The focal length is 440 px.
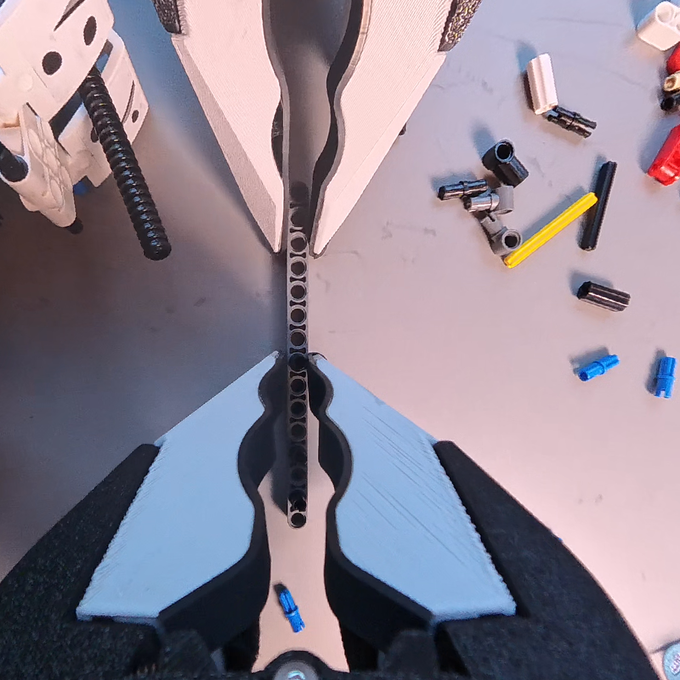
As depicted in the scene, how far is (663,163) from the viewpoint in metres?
0.18

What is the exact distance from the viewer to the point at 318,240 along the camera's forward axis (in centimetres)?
15.3

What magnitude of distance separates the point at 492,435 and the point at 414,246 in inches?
3.05

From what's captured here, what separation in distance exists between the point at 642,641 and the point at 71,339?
0.26 metres

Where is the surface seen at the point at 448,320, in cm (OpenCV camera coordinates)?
(3.9, -0.5, 17.1)

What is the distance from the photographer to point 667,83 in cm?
18.7

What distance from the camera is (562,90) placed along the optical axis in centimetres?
18.2

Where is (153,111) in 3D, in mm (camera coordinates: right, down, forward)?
(-64, -74, 155)

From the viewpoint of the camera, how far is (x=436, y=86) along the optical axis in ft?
0.57

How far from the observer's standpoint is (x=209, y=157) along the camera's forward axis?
0.16 meters

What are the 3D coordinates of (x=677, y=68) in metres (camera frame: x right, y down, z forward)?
(0.118, -0.094, 0.186)

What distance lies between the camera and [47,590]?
0.188 feet

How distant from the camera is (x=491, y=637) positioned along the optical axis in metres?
0.06

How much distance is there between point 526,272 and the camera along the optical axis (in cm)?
17.7
